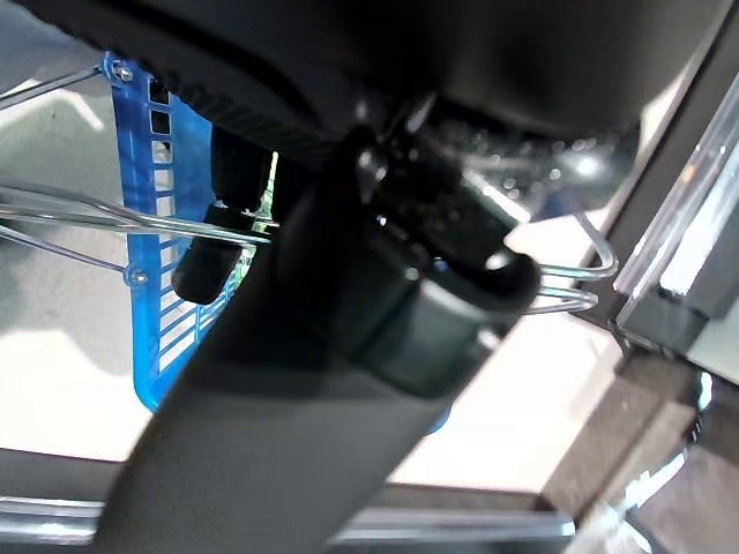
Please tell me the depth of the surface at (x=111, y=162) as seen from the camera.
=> Approx. 47.3 cm
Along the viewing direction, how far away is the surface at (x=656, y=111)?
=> Approx. 75.9 cm
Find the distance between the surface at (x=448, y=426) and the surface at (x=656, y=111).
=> Approx. 86.8 cm
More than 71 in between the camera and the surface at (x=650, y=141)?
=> No
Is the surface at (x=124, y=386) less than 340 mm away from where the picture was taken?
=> No
